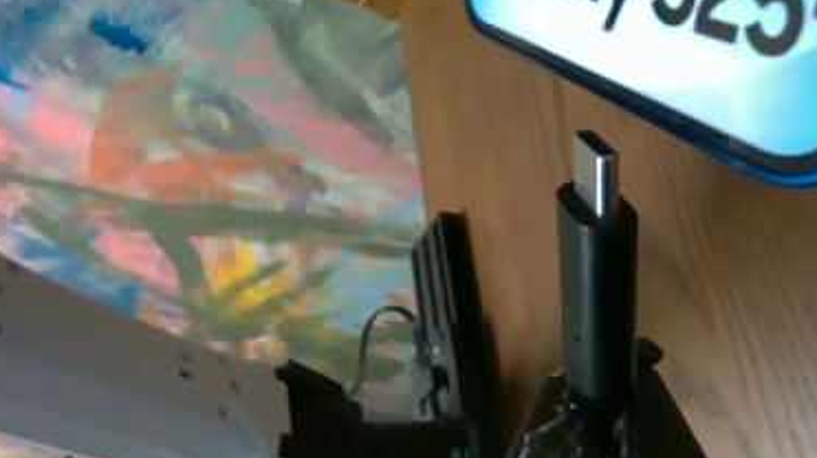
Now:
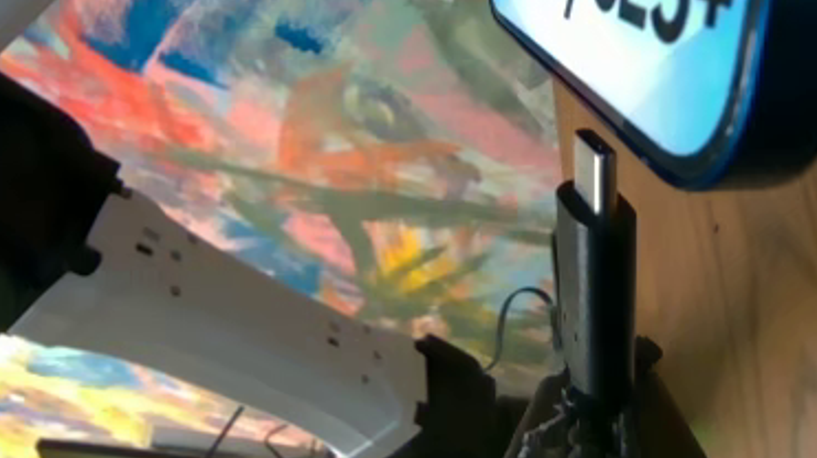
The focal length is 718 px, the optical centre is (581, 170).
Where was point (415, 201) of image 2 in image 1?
[252, 214]
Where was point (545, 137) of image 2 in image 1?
[395, 147]
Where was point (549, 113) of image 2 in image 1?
[401, 122]
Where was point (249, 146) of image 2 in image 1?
[52, 154]
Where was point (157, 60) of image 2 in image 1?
out of view
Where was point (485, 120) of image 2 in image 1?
[332, 128]
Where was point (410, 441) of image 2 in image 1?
out of view
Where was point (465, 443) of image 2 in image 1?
out of view
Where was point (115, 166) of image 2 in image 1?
out of view
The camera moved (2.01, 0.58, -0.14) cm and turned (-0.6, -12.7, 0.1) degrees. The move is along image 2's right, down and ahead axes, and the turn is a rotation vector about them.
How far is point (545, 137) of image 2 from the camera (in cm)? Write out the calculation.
Match in image 1: (395, 147)
Lens distortion: small
Corrected for the turn = (395, 147) rotated by (0.6, 12.7, -0.1) degrees = (558, 140)
Disparity in x = 558 - 545 = 13 px
Pixels from centre = 558 - 581 = -23 px
Depth = (focal length * move right - pixels from centre * move ahead) / disparity = (718 * 2.01 - (-23) * (-0.14)) / 13 = (1443.18 - 3.22) / 13 = 1439.96 / 13 = 110.8 cm
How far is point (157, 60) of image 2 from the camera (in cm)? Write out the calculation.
Match in image 1: out of view, so can't triangulate
Depth by eye: about 90.9 cm
